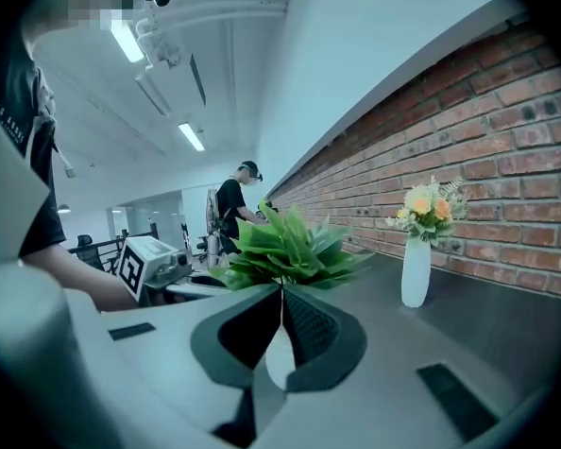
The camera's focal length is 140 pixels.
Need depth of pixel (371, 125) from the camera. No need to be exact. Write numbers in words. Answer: Fifty-one centimetres.
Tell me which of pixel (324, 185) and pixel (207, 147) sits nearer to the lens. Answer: Pixel (324, 185).
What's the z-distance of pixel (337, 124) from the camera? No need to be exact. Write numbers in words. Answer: Fifty-nine centimetres.
